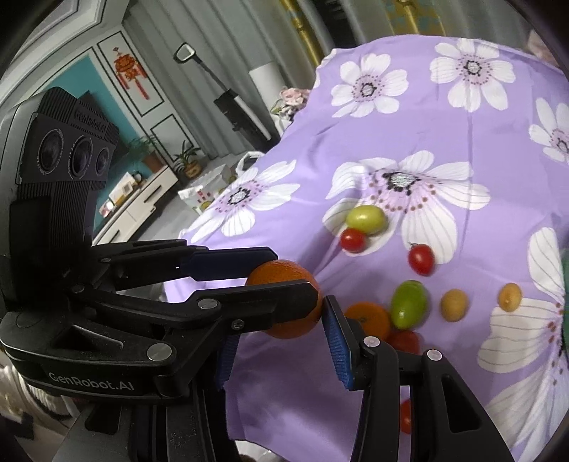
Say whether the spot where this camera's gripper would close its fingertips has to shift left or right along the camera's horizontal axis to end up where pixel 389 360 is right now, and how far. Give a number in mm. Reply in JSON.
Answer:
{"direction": "right", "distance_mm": 35}

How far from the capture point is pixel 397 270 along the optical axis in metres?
0.199

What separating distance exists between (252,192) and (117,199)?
2.011 m

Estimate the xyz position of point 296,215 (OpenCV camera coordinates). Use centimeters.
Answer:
(1.9, -4.2, 32.1)

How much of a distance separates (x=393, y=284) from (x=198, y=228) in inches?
14.40

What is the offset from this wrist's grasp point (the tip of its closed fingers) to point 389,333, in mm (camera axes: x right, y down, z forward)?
(80, 31, 14)

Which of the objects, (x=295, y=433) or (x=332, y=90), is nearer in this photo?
(x=295, y=433)

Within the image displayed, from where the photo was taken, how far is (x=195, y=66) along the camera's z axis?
1.275m

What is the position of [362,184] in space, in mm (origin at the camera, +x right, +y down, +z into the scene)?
(105, -79, 272)

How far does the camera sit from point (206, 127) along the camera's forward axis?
6.141 feet

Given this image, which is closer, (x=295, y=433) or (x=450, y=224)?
(x=295, y=433)

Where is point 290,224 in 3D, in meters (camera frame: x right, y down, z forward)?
(0.010, -0.029, 0.313)

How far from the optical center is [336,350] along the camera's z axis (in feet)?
0.270

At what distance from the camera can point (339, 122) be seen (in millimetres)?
495

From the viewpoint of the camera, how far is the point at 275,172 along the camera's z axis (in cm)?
43.8

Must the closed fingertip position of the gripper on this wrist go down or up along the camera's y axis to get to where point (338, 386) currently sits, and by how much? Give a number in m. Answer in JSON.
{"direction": "down", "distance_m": 0.079}

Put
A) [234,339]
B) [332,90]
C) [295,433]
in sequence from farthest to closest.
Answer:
[332,90], [295,433], [234,339]

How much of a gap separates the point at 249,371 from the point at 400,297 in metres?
0.147

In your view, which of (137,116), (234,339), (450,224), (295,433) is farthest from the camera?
(137,116)

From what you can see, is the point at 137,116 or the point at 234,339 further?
the point at 137,116

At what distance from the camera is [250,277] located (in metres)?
0.121

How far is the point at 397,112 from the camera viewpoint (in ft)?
1.392

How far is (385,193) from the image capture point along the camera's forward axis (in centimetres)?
25.2

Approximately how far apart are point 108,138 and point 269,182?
349mm

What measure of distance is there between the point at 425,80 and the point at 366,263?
1.710ft

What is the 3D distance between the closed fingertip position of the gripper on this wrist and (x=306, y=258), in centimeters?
10.4

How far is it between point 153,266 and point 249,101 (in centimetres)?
157.6
